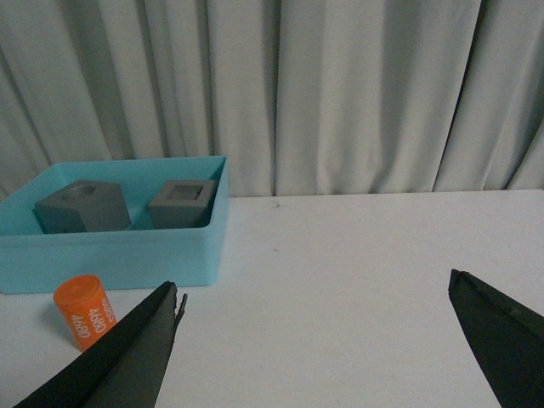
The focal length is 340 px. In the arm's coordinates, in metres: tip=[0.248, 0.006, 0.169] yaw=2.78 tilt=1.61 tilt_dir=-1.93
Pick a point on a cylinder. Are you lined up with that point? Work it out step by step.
Cylinder: pixel (83, 312)
Where the gripper would land if it went straight down: below the image
Offset right in the image ≈ -0.213 m
Offset up in the image ≈ 0.182 m
Image right, in the arm's axes = (cos(yaw), sin(yaw)) = (cos(2.78), sin(2.78)) = (-0.935, 0.354)
Image up, in the arm's axes = (-sin(yaw), cos(yaw)) = (-0.354, -0.935)
Move = offset right × image right + offset up × image up = -0.213 × (-0.935, 0.354) + 0.182 × (-0.354, -0.935) = (0.135, -0.246) m
Goal = tip + move = (0.248, 0.006) + (0.135, -0.246) = (0.383, -0.240) m
Length of the move = √(0.135² + (-0.246)²) = 0.281 m
Lined up (within 0.02 m)? 0.281 ≥ 0.02, so no
